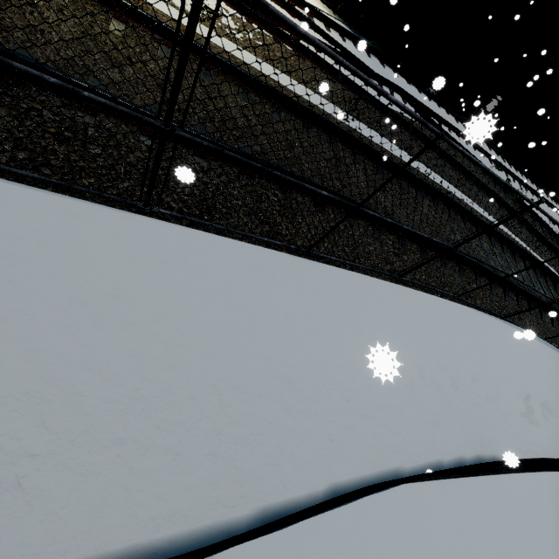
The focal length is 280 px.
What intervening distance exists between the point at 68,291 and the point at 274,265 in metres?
2.16

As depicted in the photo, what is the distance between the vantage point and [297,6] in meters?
8.38

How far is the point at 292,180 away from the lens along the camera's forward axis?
2795mm

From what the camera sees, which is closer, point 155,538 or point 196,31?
point 155,538

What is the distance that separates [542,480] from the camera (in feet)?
14.2

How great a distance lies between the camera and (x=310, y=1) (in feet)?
34.4

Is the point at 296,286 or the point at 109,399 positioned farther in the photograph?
the point at 296,286

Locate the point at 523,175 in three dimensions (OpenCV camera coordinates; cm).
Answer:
(1630, -691, 1866)

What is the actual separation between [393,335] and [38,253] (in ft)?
14.2

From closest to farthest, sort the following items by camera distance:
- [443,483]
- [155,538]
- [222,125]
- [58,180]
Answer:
[155,538] < [58,180] < [443,483] < [222,125]

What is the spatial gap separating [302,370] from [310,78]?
7047 mm

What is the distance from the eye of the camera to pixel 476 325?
5855 mm

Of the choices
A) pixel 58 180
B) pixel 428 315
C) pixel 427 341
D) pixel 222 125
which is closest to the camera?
pixel 58 180

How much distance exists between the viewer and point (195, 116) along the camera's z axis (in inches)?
154

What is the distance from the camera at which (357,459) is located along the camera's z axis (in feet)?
10.5

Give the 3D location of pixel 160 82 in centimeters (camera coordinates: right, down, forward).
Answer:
(-164, -272, 385)

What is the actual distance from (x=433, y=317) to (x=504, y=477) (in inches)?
95.0

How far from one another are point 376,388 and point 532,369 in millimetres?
5307

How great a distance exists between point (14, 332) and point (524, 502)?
6.25 meters

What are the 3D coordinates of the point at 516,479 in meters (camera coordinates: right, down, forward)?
(3.41, 2.87, 4.02)

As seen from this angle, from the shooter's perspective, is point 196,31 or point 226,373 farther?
point 196,31

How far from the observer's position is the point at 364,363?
12.1ft

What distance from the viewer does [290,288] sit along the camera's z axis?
142 inches
